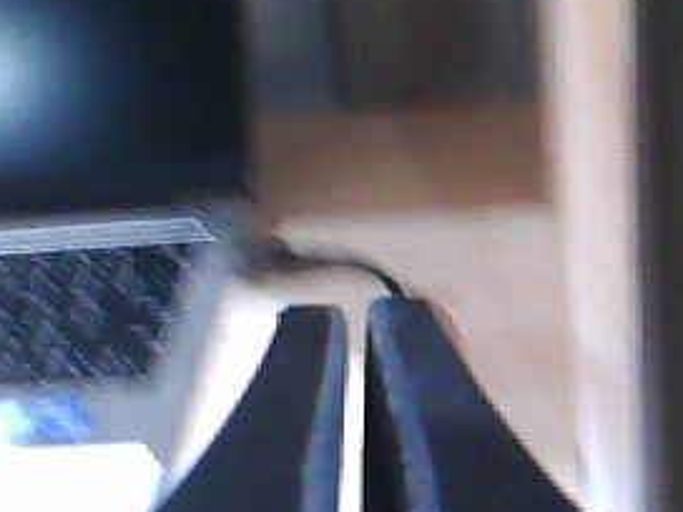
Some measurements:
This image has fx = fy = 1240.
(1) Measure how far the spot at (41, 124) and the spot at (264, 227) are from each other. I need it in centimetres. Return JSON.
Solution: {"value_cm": 12.4}
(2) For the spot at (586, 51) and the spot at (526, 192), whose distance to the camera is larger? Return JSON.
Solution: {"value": "spot at (526, 192)"}
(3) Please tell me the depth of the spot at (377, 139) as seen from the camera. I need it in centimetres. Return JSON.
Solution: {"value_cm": 67.6}
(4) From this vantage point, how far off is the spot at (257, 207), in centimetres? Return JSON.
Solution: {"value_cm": 59.7}
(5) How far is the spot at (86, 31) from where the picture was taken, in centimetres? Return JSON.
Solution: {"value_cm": 59.9}
